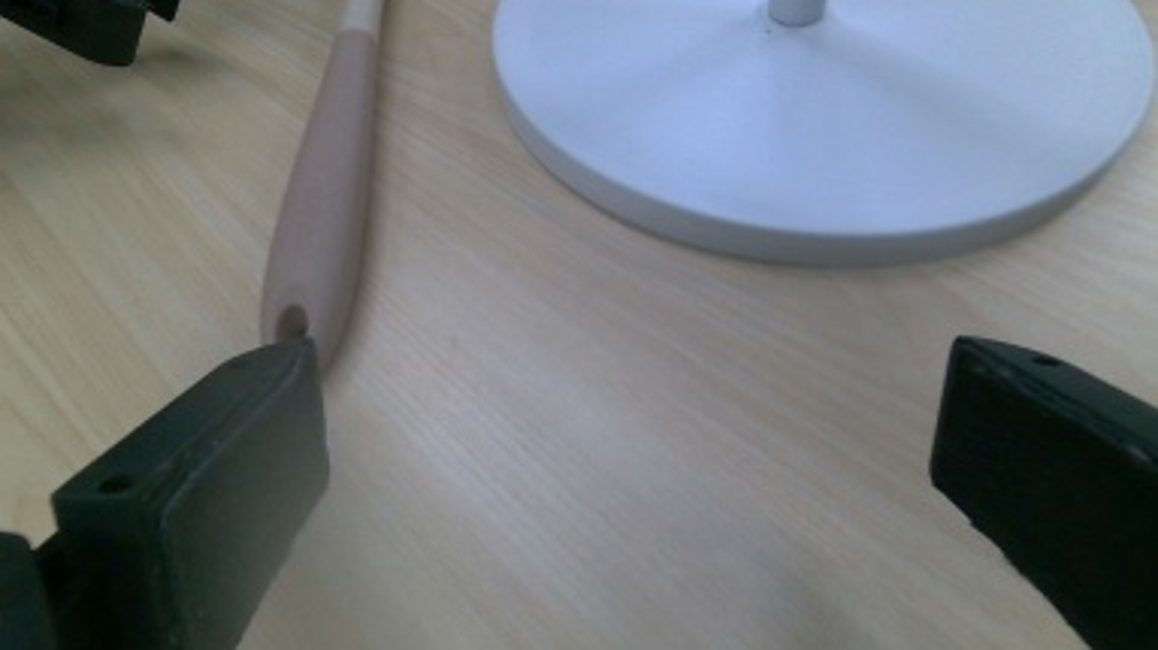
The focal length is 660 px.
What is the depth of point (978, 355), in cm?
8.3
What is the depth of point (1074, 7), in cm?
21.2
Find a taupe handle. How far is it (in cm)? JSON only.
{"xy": [315, 246], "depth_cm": 17.3}
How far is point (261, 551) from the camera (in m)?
0.075
